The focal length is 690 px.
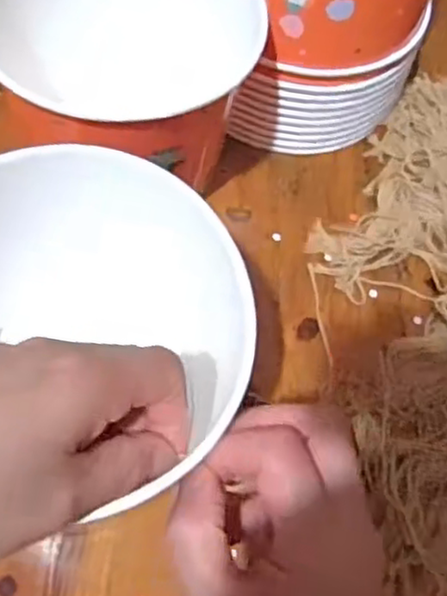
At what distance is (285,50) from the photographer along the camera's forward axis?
424 millimetres

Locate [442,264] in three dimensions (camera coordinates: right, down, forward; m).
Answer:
(0.144, -0.024, 0.462)

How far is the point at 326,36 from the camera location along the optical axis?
0.412 m

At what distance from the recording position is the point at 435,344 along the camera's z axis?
427 millimetres

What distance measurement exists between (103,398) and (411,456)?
0.728 ft

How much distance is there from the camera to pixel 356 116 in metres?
0.493

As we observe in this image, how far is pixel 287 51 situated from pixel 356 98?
2.90 inches

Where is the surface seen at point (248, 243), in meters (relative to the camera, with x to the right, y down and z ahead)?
(0.016, -0.039, 0.466)

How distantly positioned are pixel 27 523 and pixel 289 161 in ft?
1.159

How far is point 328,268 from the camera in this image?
45.9cm

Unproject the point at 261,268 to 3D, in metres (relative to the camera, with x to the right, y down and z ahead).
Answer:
(0.025, -0.022, 0.458)

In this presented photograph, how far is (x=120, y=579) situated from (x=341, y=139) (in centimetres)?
32.8

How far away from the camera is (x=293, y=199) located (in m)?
0.484

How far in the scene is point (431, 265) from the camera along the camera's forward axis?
46.4 centimetres

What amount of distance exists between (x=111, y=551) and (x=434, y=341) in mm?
221

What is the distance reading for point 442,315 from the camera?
433mm

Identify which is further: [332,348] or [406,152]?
[406,152]

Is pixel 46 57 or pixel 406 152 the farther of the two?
pixel 406 152

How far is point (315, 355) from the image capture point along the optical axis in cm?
43.2

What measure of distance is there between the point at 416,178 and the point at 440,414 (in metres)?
0.172
